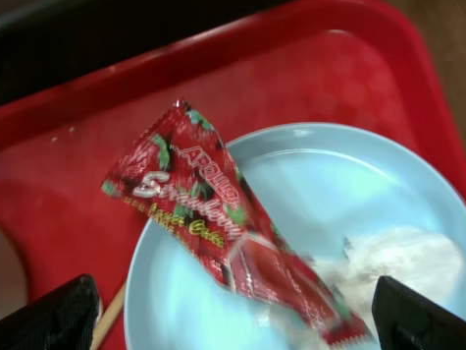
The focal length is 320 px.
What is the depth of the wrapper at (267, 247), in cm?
14.4
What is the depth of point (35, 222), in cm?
17.2
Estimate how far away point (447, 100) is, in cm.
18.3
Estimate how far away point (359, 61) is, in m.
0.177
